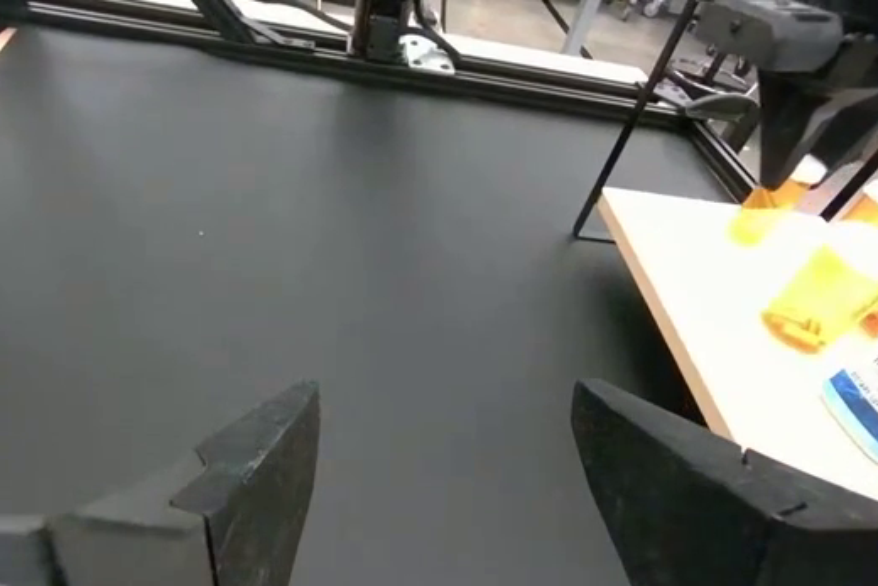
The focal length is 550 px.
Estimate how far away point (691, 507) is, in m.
0.07
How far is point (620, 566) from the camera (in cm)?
25.6
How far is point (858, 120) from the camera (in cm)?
30.3
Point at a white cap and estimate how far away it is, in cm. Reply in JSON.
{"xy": [812, 169], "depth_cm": 32.0}
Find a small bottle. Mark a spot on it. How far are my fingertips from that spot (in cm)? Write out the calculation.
Where the fingertips would meet: at (446, 400), depth: about 10.9 cm
Small bottle: at (767, 203), depth: about 36.4 cm
Ahead = object depth - fingertip depth = 36.4 - 10.9 = 25.5 cm
Right of the fingertips: about 24.1 cm
Down from the fingertips: about -8.8 cm
Straight-line distance = sqrt(ahead^2 + right^2 + down^2) = sqrt(25.5^2 + 24.1^2 + (-8.8)^2) = 36.2 cm
